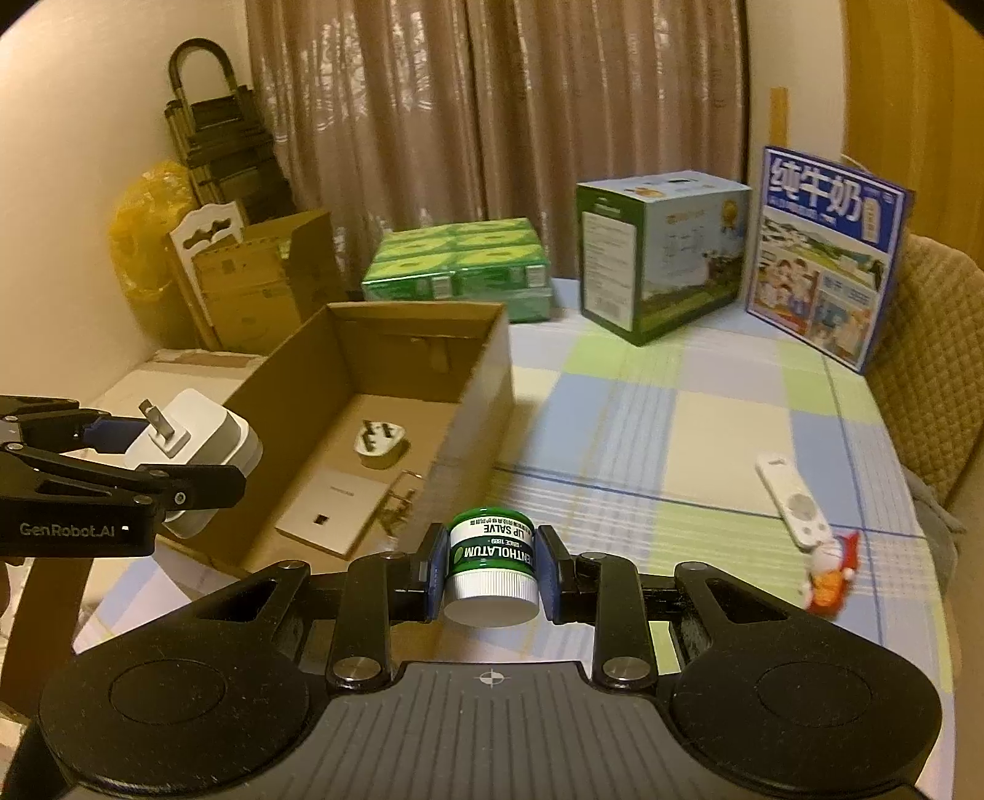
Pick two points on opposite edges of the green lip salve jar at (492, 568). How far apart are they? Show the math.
True span ≈ 3.6 cm
Opposite edges: (492, 507), (492, 628)
Span in pixels = 628 − 507 = 121 px
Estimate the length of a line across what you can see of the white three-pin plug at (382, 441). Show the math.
True span ≈ 4.9 cm
Opposite edges: (376, 469), (387, 422)
Span in pixels = √((387 − 376)² + (469 − 422)²) = 48 px
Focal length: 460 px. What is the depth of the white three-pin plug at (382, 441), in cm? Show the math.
Distance from the camera = focal length × true span / span in pixels = 460 × 4.9 / 48 = 47.0 cm
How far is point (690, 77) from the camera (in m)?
1.017
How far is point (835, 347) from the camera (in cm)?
52.2
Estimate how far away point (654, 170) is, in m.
1.231
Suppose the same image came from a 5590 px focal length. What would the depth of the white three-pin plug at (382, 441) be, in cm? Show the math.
Distance from the camera = focal length × true span / span in pixels = 5590 × 4.9 / 48 = 570.6 cm
